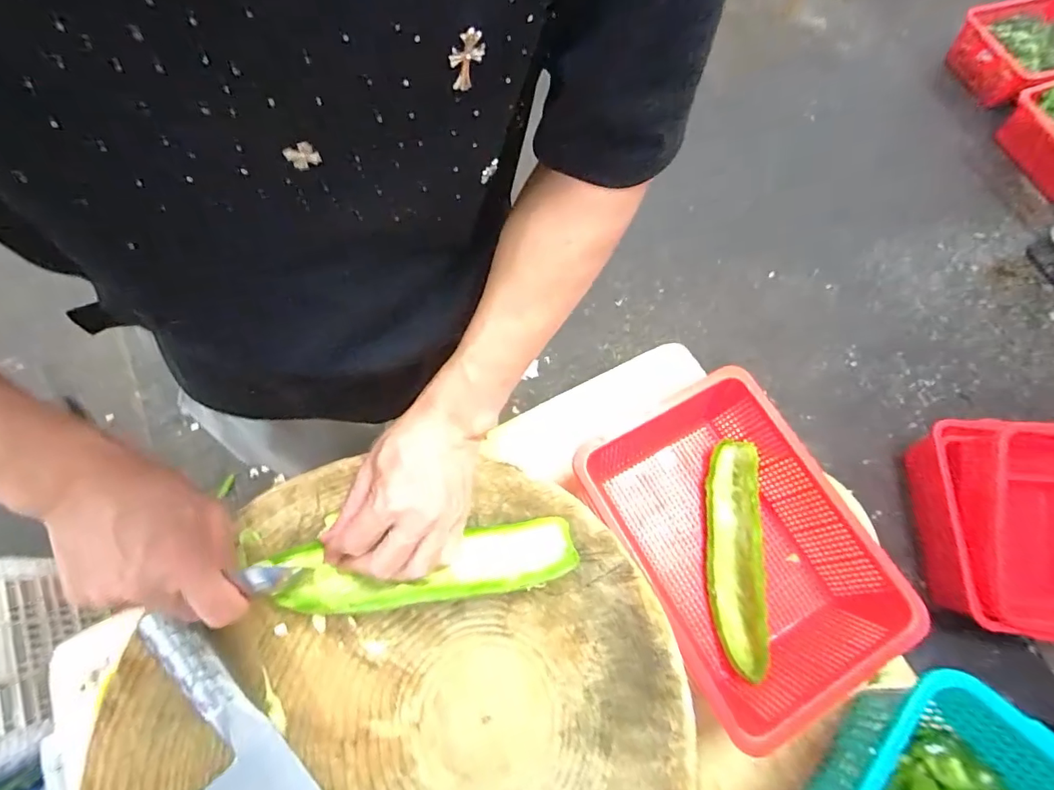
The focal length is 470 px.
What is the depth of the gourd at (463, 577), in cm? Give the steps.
Opposite edges: (270, 595), (580, 561)
True size ≈ 23.7 cm
Apparent size = √((580 - 270)² + (595 - 561)²) = 312 px
Depth = focal length × true size / apparent size = 470 × 23.7 / 312 = 35.7 cm
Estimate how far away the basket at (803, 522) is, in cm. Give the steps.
Opposite edges: (654, 414), (847, 699)
True size ≈ 36.7 cm
Apparent size = √((847 - 654)² + (699 - 414)²) = 344 px
Depth = focal length × true size / apparent size = 470 × 36.7 / 344 = 50.1 cm
